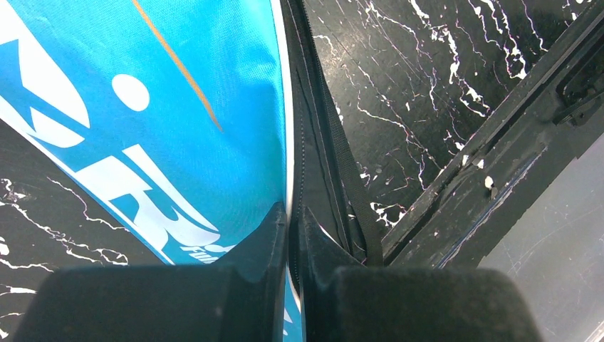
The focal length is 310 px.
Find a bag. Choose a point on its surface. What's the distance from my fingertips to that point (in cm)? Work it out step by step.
Where the fingertips would meet: at (291, 210), depth ≈ 14.9 cm
Bag: at (167, 95), depth ≈ 21.5 cm
Ahead = object depth − fingertip depth = 21.5 − 14.9 = 6.6 cm
Right of the fingertips ≈ -8.8 cm
Down from the fingertips ≈ -7.2 cm
Total distance = √(ahead² + right² + down²) = √(6.6² + (-8.8)² + (-7.2)²) = 13.1 cm
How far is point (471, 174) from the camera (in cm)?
36.4
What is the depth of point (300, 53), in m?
0.259
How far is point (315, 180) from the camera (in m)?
0.299
